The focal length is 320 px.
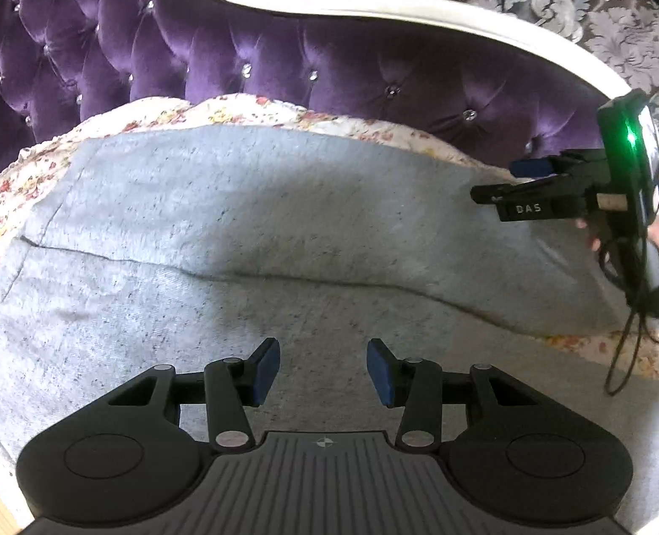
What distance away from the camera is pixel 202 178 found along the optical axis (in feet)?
0.823

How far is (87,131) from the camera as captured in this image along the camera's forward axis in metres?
0.333

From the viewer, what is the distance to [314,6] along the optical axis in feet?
0.967

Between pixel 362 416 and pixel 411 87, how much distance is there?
0.345 m

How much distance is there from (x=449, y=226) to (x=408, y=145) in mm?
114

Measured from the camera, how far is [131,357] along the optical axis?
16.0cm

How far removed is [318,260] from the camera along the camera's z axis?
0.204 metres

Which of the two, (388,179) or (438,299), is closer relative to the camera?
(438,299)

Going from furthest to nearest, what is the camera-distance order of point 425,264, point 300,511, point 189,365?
point 425,264 → point 189,365 → point 300,511

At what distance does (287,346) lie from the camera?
184mm

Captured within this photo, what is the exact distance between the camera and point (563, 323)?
0.221m

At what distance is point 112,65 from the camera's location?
1.047 feet

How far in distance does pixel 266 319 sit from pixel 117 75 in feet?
1.520

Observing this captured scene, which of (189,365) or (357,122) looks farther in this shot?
(357,122)

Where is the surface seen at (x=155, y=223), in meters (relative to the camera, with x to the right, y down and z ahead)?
(-0.132, -0.034, 0.212)

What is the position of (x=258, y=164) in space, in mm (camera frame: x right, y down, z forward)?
(-67, -98, 283)

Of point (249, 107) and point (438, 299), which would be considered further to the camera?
point (249, 107)

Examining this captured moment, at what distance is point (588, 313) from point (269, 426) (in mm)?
303

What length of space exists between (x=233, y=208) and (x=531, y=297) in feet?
0.854

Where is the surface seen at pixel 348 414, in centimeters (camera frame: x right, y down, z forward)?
(1.1, 8.4, 16.5)

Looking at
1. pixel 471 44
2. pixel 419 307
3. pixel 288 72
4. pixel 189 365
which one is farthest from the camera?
pixel 288 72

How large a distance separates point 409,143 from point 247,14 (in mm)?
279

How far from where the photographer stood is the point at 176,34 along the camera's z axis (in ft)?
1.008
